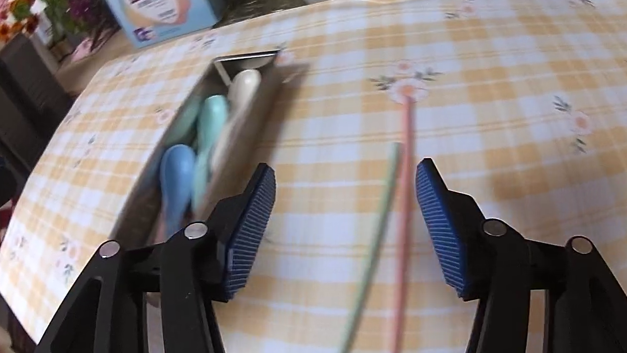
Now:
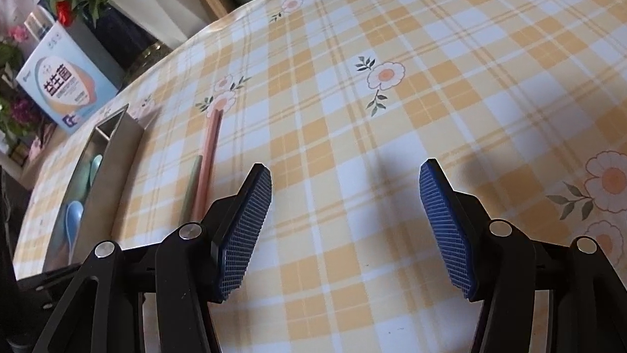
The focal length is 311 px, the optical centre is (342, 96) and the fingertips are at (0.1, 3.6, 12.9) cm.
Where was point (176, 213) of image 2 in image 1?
[368, 200]
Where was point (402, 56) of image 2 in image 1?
[589, 110]
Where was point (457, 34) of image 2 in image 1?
[624, 105]
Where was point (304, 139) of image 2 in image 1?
[519, 158]
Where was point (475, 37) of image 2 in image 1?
out of view
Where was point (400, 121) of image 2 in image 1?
[595, 166]
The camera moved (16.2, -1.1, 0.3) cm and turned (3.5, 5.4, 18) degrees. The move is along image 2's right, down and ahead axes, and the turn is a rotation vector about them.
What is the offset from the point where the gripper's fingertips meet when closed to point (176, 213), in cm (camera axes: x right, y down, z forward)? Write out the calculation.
Match in image 1: (368, 200)
Lens distortion: too large to triangulate
Estimated depth ≈ 22.3 cm
Right of the camera ≈ -14.1 cm
Down from the camera ≈ 10.0 cm
Offset = (right, down, depth) - fingertips = (-14.1, 10.0, 22.3) - (0.1, 3.6, 12.9) = (-14.2, 6.4, 9.4) cm
If I closed now, would that point be between the fingertips? no
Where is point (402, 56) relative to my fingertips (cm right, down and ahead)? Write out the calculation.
Match in image 1: (589, 110)
Lens distortion: too large to triangulate
Estimated depth ≈ 24.8 cm
Right of the camera = (x - centre x) * depth / focal length = (402 - 342) * 24.8 / 311 = 4.8 cm
Down from the camera = (y - centre y) * depth / focal length = (56 - 96) * 24.8 / 311 = -3.2 cm
Offset = (right, down, depth) - fingertips = (4.8, -3.2, 24.8) - (0.1, 3.6, 12.9) = (4.7, -6.8, 11.9) cm
If I closed now, would that point be between the fingertips? no
